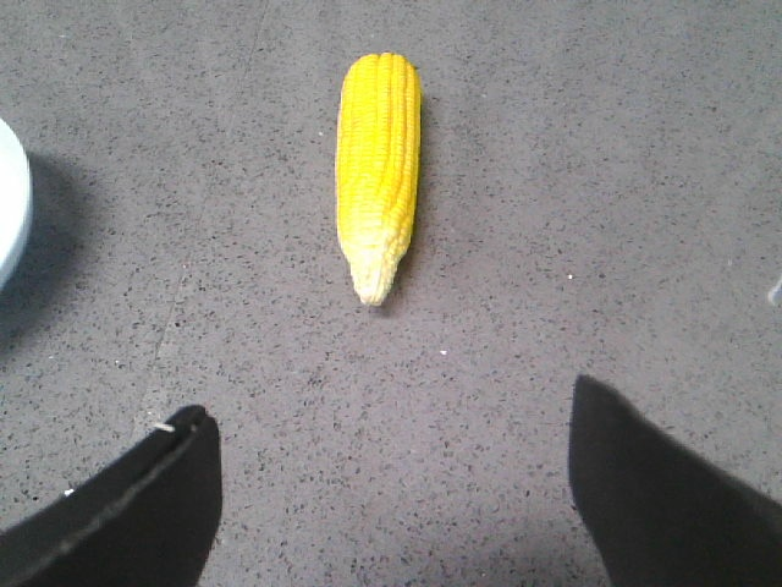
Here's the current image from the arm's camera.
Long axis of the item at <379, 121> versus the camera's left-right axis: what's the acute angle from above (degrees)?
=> approx. 87°
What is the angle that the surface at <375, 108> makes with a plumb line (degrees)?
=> approx. 87°
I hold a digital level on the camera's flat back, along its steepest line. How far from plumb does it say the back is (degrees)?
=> approx. 56°
